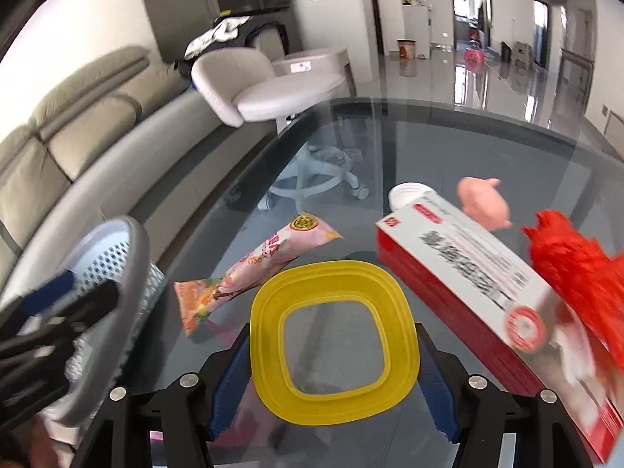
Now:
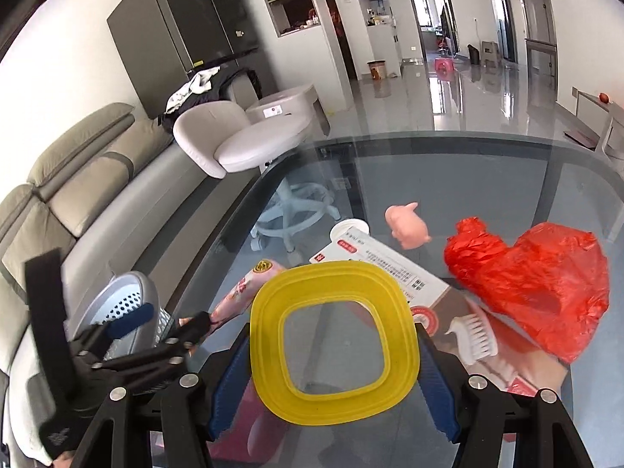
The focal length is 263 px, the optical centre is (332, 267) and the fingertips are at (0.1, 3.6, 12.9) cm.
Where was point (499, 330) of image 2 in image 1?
[594, 346]
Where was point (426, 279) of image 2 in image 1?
[528, 273]
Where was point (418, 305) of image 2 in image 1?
[524, 305]
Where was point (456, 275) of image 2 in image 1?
[543, 274]
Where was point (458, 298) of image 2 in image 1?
[558, 302]
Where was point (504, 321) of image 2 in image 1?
[597, 335]
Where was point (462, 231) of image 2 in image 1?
[549, 223]
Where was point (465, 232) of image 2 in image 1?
[553, 225]
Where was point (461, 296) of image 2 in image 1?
[561, 301]
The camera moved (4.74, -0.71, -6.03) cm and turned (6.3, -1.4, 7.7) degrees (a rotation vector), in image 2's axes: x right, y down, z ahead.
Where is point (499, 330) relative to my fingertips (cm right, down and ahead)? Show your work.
In image 1: (594, 346)
Lens distortion: too large to triangulate
Depth ≈ 13.6 cm
Right of the camera ≈ 10.4 cm
Down from the camera ≈ 3.9 cm
From the fingertips = (right, down, depth) − fingertips = (10.4, 3.9, 13.6) − (0.1, 3.6, 12.9) = (10.3, 0.3, 0.7) cm
Between the fingers? no
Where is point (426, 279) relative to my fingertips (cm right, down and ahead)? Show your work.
In image 1: (528, 273)
Lens distortion: too large to triangulate
Depth ≈ 17.6 cm
Right of the camera ≈ 6.6 cm
Down from the camera ≈ 0.8 cm
From the fingertips = (right, down, depth) − fingertips = (6.6, 0.8, 17.6) − (0.1, 3.6, 12.9) = (6.5, -2.8, 4.7) cm
Between the fingers? no
